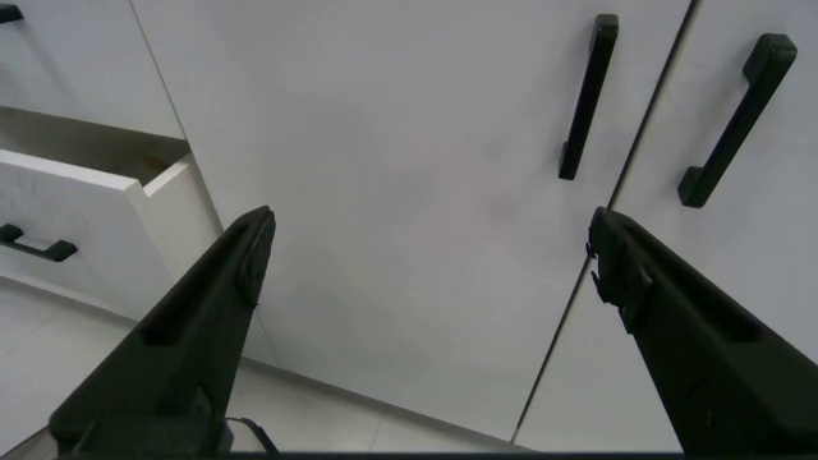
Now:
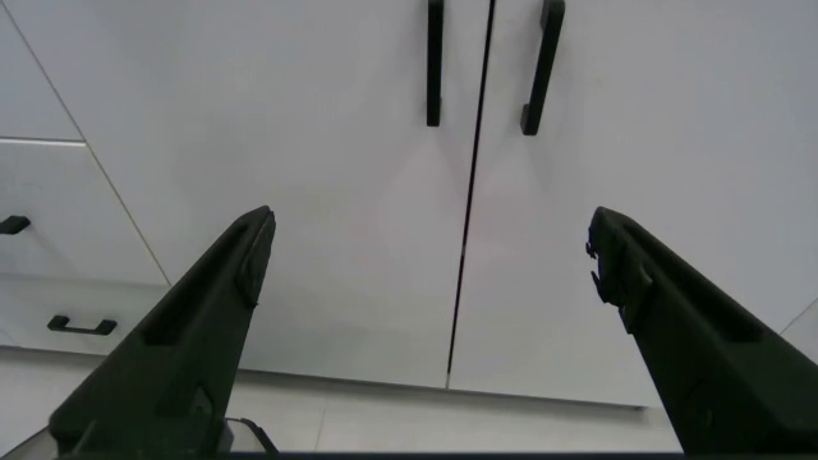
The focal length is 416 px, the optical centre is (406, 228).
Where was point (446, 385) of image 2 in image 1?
[512, 438]
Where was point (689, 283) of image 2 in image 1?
on the gripper
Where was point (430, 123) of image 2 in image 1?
[562, 175]
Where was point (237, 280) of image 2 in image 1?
on the gripper
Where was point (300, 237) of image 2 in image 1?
[386, 266]
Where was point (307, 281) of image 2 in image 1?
[384, 310]
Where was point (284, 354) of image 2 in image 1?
[346, 372]
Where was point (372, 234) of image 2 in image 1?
[465, 277]
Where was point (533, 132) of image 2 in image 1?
[698, 204]
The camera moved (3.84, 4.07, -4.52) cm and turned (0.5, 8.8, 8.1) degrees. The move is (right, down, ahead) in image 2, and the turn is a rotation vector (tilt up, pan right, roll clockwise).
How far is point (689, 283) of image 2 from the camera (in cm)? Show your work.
Same point in image 1: it moves with the camera, so can't triangulate
Depth by eye ≈ 8.9 cm
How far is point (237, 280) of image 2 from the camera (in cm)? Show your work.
Same point in image 1: it moves with the camera, so can't triangulate
Depth by eye ≈ 9.5 cm
